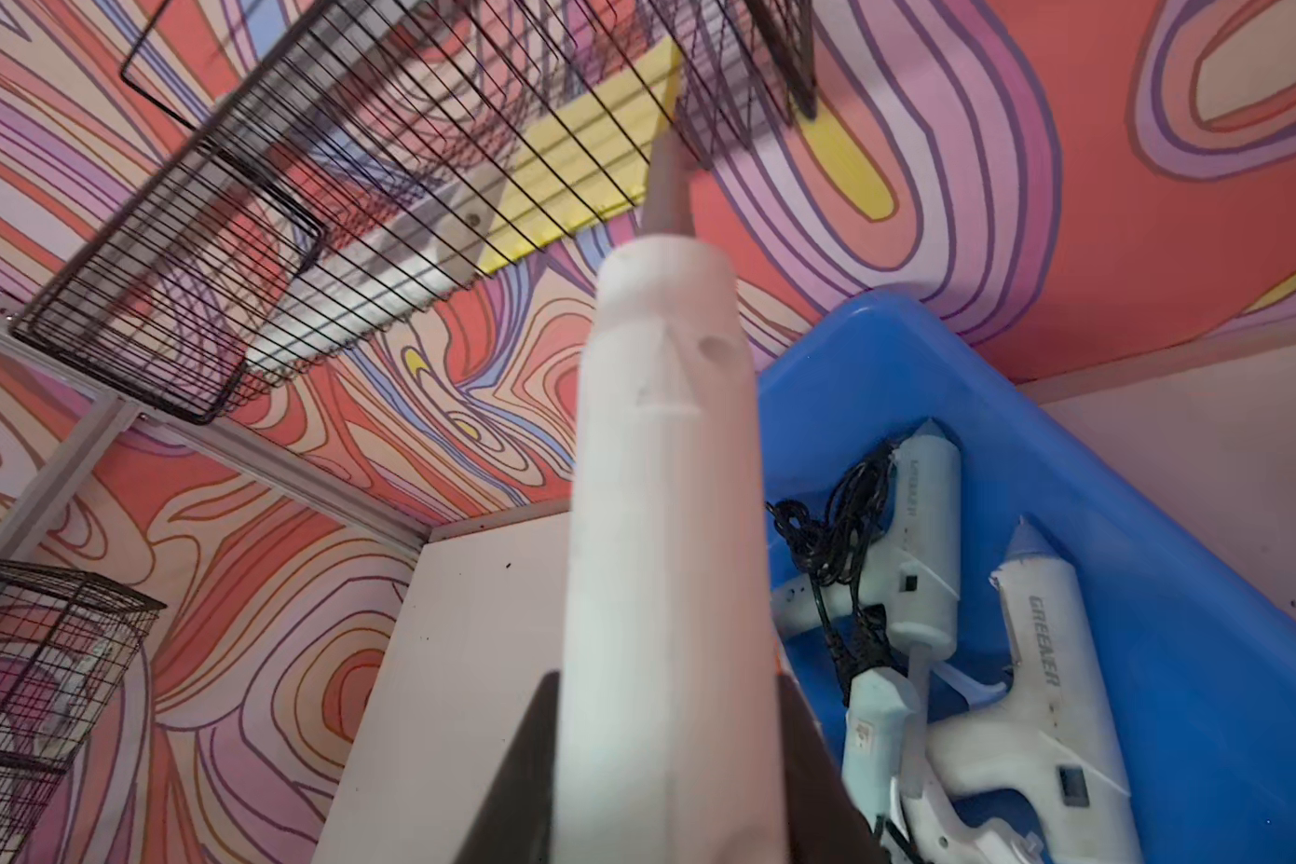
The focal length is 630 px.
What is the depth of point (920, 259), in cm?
44.2
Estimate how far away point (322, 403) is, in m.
0.69
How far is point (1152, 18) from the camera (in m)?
0.31
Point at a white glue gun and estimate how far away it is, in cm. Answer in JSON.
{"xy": [1036, 745], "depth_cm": 32.5}
